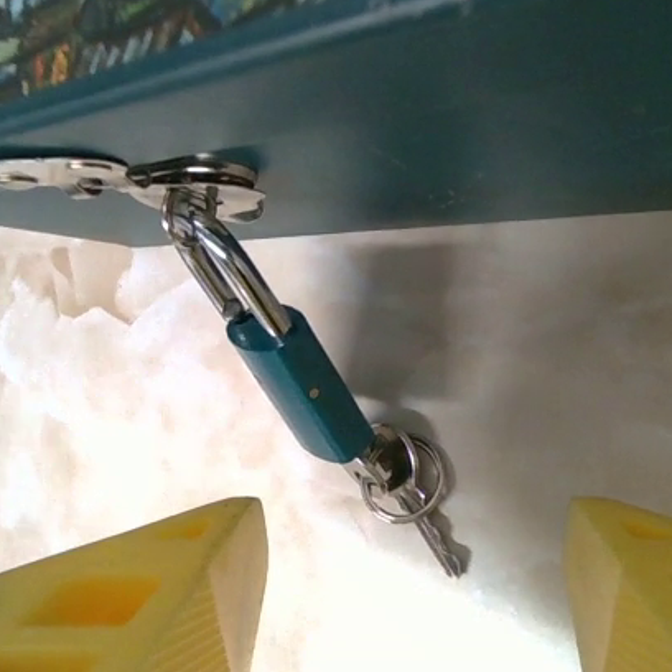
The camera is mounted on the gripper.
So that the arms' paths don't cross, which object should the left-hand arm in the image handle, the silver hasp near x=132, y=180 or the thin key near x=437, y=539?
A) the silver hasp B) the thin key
A) the silver hasp
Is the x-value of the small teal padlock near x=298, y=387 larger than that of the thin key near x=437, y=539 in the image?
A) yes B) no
B) no
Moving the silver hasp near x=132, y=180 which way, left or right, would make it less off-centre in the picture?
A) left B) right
B) right
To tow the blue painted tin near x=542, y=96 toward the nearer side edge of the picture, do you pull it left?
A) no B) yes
A) no
